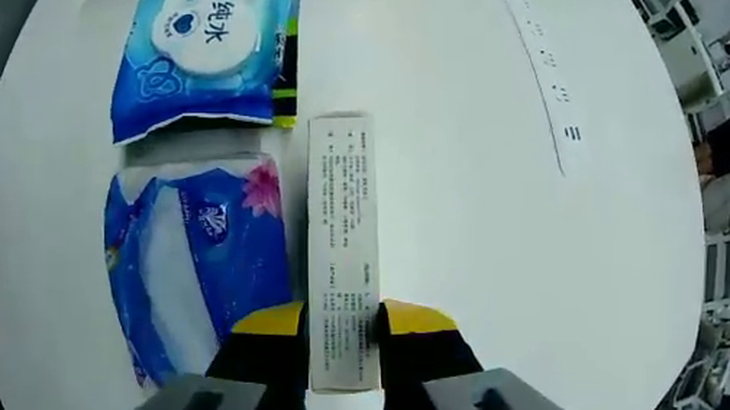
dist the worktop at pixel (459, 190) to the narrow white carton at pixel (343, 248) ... 11 cm.
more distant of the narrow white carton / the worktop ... The worktop.
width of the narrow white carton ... 3 cm.
